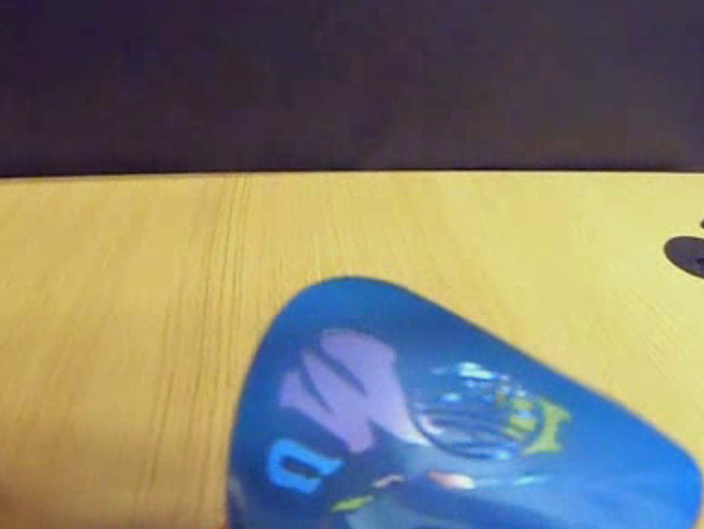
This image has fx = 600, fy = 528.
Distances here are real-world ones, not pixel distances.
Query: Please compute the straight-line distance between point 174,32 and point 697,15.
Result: approx. 33.4 cm
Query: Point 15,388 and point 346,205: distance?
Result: approx. 22.0 cm
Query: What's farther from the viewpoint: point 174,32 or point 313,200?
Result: point 313,200
